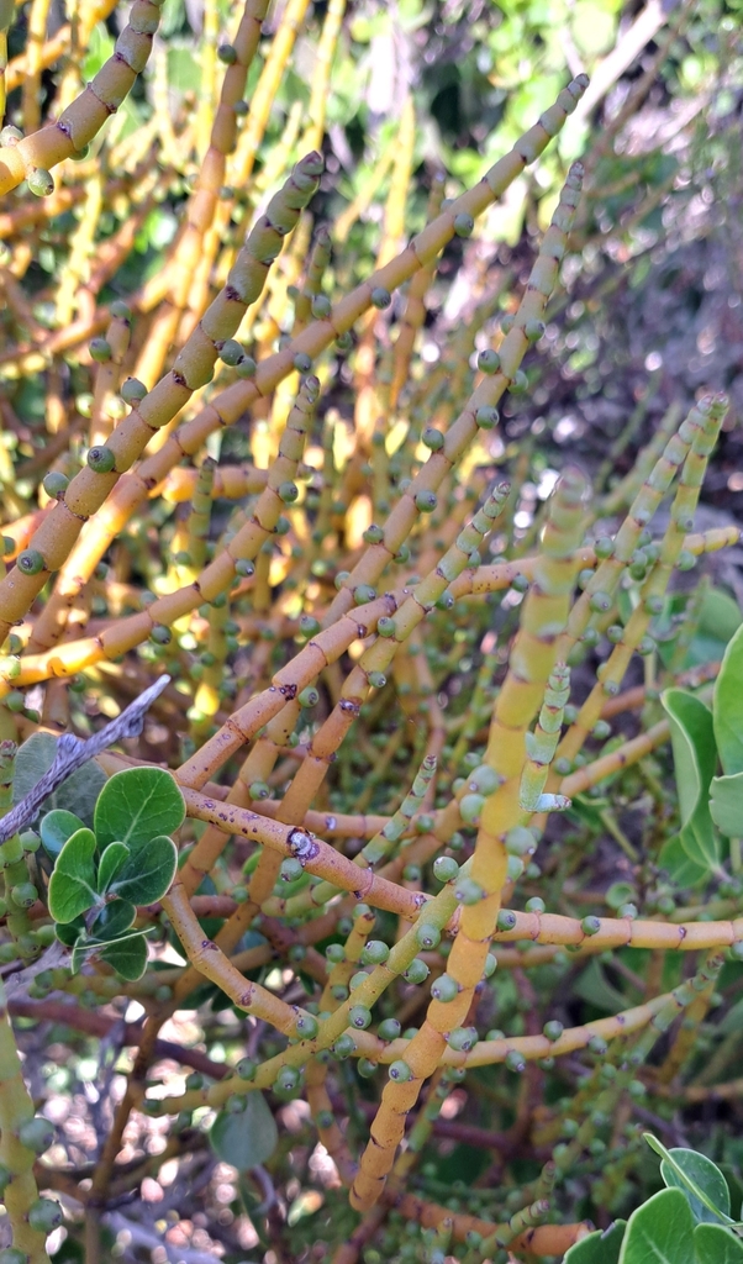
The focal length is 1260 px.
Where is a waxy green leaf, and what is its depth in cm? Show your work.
Location: (694, 773)
Edge pixels: (684, 689), (704, 867)
Apparent span = √((704 - 684)² + (867 - 689)²) = 179 px
Physical span ≈ 4.7 cm
Distance from the camera = focal length × physical span / apparent span = 1260 × 4.7 / 179 = 33.1 cm
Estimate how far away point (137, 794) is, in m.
0.255
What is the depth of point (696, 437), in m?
0.299
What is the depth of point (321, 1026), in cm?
26.3
